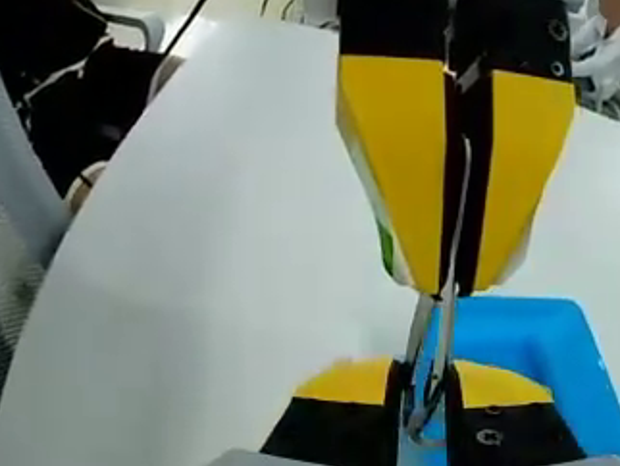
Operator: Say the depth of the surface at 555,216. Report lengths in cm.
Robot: It's 39.2 centimetres away.
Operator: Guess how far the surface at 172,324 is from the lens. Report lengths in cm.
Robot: I'd estimate 25.0 centimetres.
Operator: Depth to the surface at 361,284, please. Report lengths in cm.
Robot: Roughly 29.7 centimetres.
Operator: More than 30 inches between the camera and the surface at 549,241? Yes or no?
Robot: No
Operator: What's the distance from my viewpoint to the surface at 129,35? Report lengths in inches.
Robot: 68.6 inches.
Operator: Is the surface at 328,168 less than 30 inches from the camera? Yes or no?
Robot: Yes
